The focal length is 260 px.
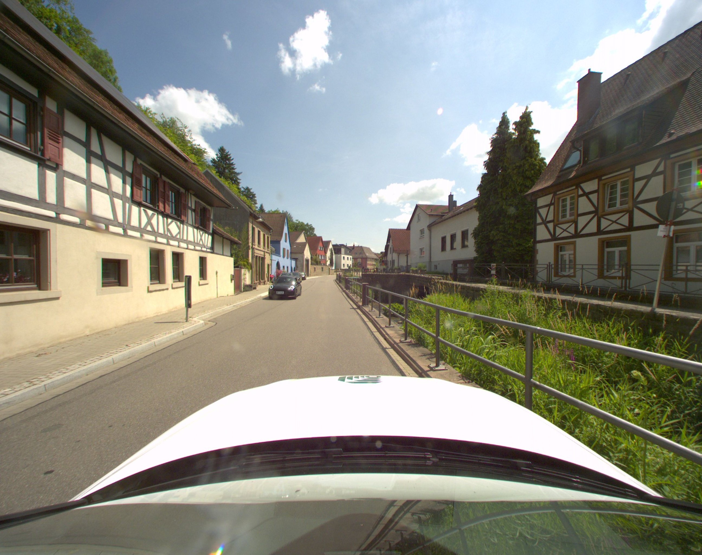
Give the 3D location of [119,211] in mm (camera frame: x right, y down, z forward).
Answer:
(-6706, -1811, 7445)

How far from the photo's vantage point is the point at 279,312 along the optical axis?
1127 centimetres

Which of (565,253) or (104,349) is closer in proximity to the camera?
(104,349)

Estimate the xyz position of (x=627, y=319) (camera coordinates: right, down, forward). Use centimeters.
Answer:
(566, 90, 548)

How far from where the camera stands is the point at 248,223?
960 inches

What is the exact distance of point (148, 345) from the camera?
572cm

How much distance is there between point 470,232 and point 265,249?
22606mm

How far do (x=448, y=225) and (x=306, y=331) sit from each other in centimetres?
2657

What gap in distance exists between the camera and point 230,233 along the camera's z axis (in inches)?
892

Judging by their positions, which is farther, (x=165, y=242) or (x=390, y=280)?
(x=390, y=280)

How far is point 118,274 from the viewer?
7386 mm

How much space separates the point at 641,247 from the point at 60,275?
18853 millimetres

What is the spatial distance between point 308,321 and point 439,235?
27.3 m

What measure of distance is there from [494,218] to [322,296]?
46.9 ft

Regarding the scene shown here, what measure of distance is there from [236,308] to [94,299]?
5.93 meters

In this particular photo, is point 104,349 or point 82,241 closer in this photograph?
point 104,349

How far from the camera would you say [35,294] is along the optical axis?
16.2 ft

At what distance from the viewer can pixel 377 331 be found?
749cm

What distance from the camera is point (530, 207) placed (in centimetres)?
1785

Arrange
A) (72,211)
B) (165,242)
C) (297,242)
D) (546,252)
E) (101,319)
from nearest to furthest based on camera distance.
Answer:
(72,211) → (101,319) → (165,242) → (546,252) → (297,242)

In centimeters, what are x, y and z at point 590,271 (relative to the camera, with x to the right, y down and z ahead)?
(1155, -20, 1294)

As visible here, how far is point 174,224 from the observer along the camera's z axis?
420 inches

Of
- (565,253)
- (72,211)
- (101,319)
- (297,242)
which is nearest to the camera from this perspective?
(72,211)
